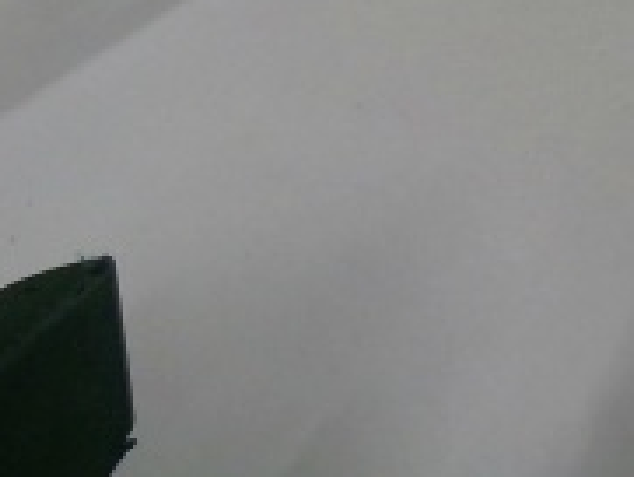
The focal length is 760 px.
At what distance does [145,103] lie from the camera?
185 mm

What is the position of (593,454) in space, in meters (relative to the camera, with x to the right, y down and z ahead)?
(0.050, 0.039, 0.132)

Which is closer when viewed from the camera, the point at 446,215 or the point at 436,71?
the point at 446,215

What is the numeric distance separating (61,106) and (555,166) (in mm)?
115

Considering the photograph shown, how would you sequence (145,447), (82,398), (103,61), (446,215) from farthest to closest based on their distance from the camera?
1. (103,61)
2. (446,215)
3. (145,447)
4. (82,398)

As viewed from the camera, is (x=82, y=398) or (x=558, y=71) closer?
(x=82, y=398)

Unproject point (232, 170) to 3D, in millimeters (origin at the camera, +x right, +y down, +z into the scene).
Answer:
(-18, -15, 173)

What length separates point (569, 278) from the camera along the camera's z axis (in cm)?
15.6

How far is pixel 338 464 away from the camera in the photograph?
132 mm

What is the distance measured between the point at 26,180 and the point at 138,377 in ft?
0.18

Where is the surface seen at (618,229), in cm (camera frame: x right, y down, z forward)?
(6.8, -0.2, 16.4)

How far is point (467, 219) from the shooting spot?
165mm

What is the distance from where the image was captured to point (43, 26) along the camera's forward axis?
0.660 feet

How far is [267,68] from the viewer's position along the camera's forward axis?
0.637ft

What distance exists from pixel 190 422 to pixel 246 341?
1.8cm

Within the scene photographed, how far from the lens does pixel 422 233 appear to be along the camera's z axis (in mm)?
163

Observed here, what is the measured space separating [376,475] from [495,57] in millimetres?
119

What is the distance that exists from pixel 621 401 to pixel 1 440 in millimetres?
110

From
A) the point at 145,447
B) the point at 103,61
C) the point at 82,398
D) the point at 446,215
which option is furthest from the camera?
the point at 103,61

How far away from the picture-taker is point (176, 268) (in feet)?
0.51

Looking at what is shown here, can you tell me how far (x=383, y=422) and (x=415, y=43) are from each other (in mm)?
109

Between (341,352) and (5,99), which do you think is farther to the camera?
(5,99)

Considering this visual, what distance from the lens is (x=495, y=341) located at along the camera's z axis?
0.15 meters
